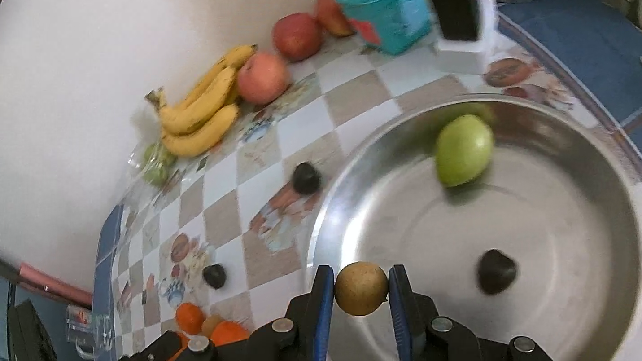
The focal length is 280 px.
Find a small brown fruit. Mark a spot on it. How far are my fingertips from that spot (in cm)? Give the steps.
Where the fingertips would meet: at (359, 278), depth ≈ 12.9 cm
Small brown fruit: at (361, 295), depth ≈ 11.1 cm
Ahead = object depth - fingertip depth = 11.1 - 12.9 = -1.8 cm
Right of the fingertips ≈ 0.1 cm
Down from the fingertips ≈ 0.2 cm
Straight-line distance = √(ahead² + right² + down²) = √((-1.8)² + 0.1² + 0.2²) = 1.8 cm
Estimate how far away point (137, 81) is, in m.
0.356
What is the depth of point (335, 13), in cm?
30.4
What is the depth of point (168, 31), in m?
0.313
